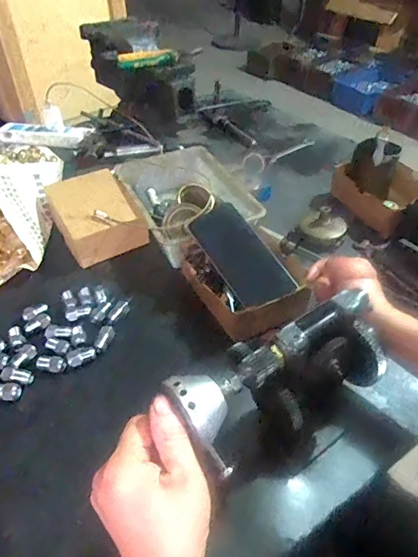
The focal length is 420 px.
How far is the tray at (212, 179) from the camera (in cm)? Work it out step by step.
Opposite edges: (116, 165), (179, 268)
Real size: about 20.2 cm
Size in the image = sqrt((179 - 116)^2 + (268 - 165)^2) = 121 px
Depth = focal length * real size / size in the image = 420 * 20.2 / 121 = 70.1 cm
